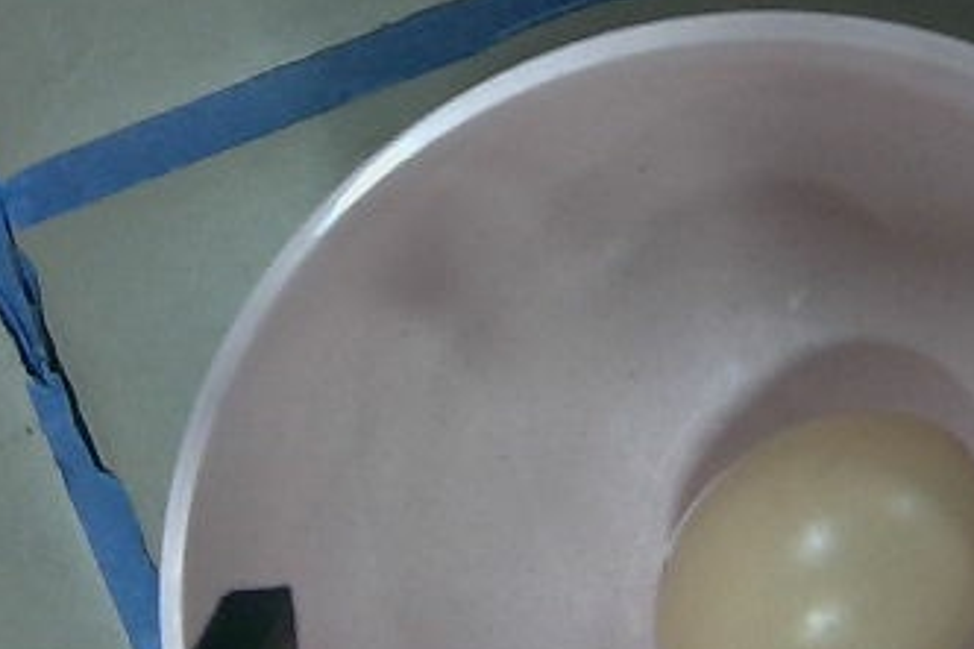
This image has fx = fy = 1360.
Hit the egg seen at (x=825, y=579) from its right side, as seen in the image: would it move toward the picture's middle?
yes

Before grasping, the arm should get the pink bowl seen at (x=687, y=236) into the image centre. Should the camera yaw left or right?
right

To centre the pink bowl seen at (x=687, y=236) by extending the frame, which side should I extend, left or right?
right

